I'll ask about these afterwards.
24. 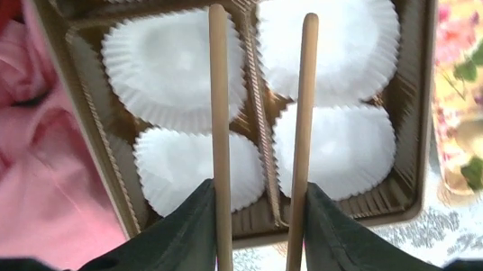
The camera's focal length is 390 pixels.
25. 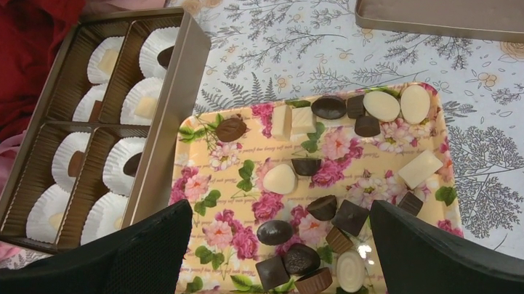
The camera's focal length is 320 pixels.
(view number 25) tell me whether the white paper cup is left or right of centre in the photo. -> left
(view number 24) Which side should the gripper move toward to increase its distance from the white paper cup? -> left
